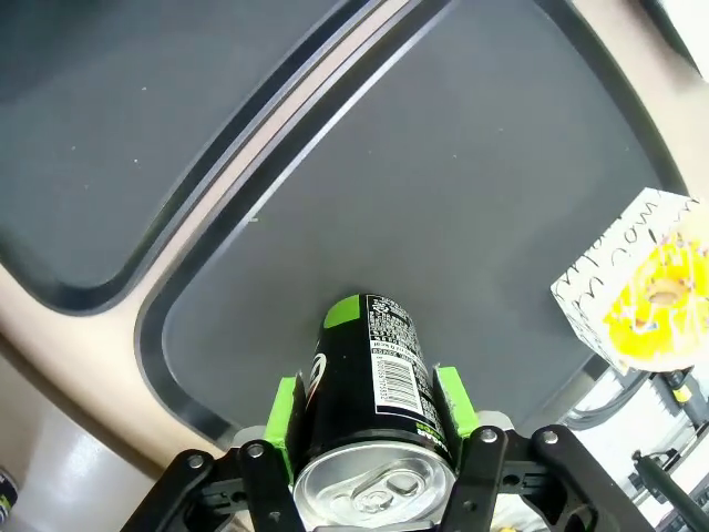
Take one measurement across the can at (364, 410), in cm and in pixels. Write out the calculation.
Actual size ≈ 4.1 cm
Edges: (305, 412), (436, 408)
Apparent size = √((436 - 305)² + (412 - 408)²) = 131 px
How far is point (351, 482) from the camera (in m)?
0.098
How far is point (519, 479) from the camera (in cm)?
9.2
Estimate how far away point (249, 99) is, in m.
0.181
